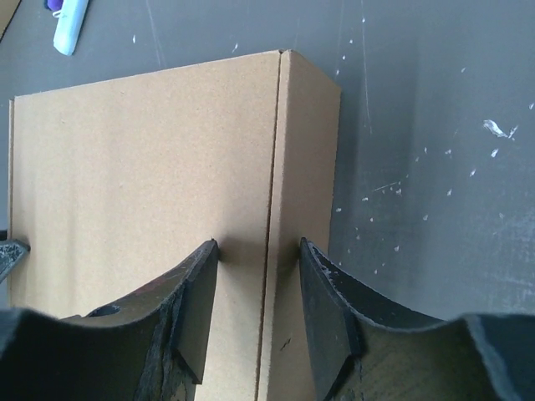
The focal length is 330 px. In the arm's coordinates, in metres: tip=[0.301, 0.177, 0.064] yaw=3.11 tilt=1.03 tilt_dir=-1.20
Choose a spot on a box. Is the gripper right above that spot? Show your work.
Box: pixel (135, 169)
Where the gripper would land: (259, 247)
Offset right in the image ~ -0.073 m
Offset up in the image ~ 0.040 m
Image right, in the arm's axes = (cos(yaw), sin(yaw)) = (cos(3.11), sin(3.11)) = (-1.000, 0.032)
Image up, in the arm's axes = (-sin(yaw), cos(yaw)) = (-0.032, -1.000)
Move = offset right * image right + offset up * image up = -0.073 * (-1.000, 0.032) + 0.040 * (-0.032, -1.000) = (0.072, -0.042) m
Target = tip + move = (0.301, 0.177) + (0.072, -0.042) = (0.373, 0.135) m
Length of the move = sqrt(0.072**2 + (-0.042)**2) = 0.083 m
Lined up (within 0.02 m)? 0.083 >= 0.02, so no
